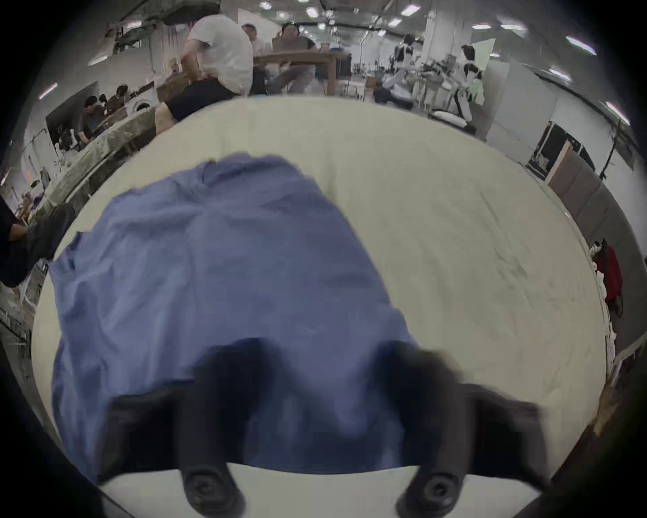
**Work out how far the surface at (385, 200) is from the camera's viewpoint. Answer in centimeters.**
~20.7 cm.

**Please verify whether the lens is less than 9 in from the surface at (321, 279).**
Yes.

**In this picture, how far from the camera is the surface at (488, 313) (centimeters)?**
~13.3 cm.

